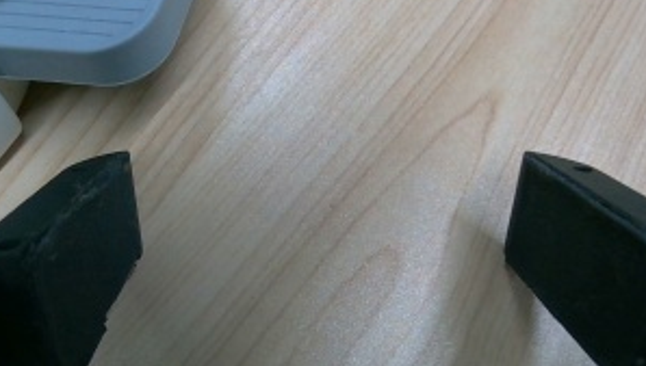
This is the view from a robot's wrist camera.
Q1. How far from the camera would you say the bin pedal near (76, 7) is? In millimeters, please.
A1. 88 mm

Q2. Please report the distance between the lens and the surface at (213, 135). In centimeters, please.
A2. 11.3 cm

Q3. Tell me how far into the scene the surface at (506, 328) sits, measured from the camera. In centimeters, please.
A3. 9.9 cm

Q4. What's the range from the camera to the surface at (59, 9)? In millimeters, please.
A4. 88 mm

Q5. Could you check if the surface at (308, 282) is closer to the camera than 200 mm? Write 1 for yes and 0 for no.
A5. 1

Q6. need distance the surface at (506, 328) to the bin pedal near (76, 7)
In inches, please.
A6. 4.2 in

